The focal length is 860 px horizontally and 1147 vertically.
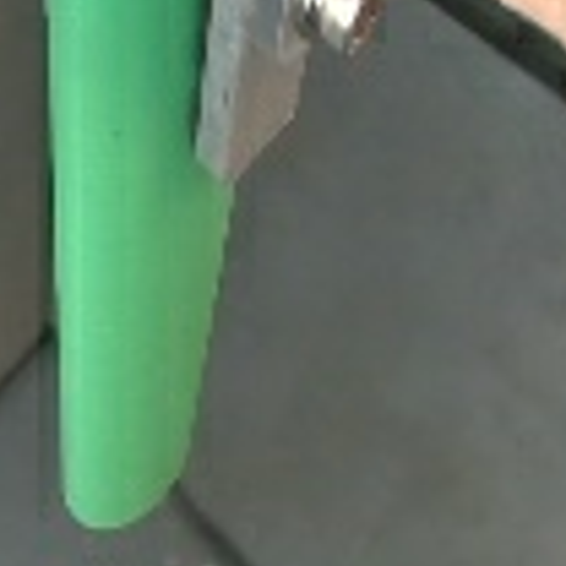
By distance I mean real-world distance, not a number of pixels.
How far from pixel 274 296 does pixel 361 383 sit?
4.8 centimetres

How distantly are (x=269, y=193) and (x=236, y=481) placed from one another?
0.101 m

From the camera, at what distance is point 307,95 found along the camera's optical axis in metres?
0.387

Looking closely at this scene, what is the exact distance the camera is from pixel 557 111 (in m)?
0.354

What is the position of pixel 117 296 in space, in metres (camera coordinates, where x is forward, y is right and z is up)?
(0.170, -0.033, -0.002)

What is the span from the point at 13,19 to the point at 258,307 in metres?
0.165

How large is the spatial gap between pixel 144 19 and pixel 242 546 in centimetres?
30.3

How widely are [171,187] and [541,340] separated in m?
0.241

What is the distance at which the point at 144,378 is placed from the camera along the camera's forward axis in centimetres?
19.0

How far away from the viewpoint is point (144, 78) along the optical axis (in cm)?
13.0

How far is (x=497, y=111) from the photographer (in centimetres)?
36.2

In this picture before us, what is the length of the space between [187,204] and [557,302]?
234mm

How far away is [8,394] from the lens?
0.427 metres

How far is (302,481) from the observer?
0.391m

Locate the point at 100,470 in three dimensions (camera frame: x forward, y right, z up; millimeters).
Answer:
(216, -47, -36)

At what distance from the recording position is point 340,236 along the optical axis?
383 millimetres

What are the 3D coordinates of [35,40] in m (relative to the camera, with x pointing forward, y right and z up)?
(0.422, -0.127, 0.094)

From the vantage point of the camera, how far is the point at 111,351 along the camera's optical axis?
18.2 cm
